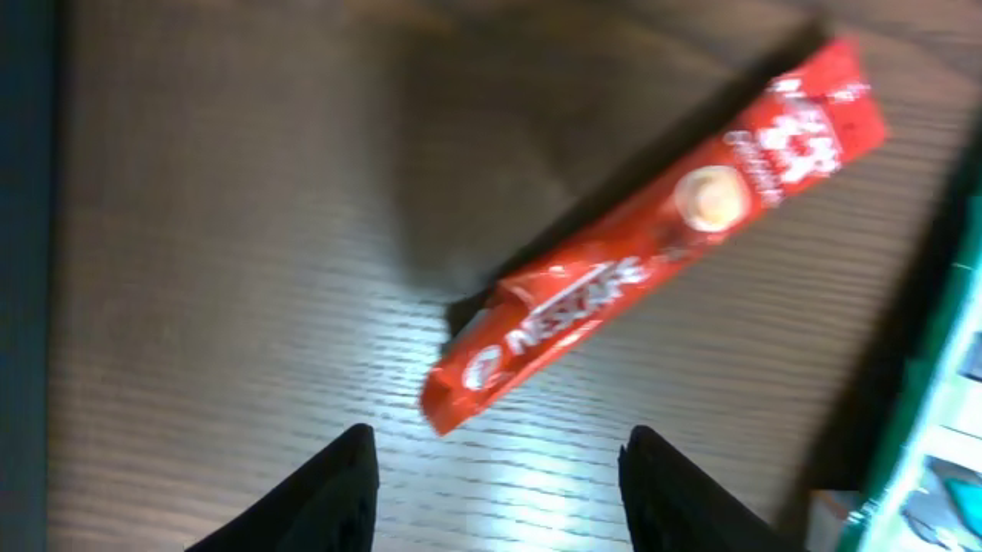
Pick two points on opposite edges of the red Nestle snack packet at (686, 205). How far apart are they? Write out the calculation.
Real span: about 14.5 cm
Opposite edges: (427, 380), (867, 84)
Span in pixels = sqrt((867 - 427)^2 + (380 - 84)^2) = 530 px
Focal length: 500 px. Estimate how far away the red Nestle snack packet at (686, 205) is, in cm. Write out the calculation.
Distance = focal length * real span / span in pixels = 500 * 14.5 / 530 = 13.7 cm
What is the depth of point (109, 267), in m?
0.154
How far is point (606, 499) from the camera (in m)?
0.173
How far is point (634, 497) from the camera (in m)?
0.084
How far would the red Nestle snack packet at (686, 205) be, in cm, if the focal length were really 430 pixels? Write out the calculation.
Distance = focal length * real span / span in pixels = 430 * 14.5 / 530 = 11.8 cm
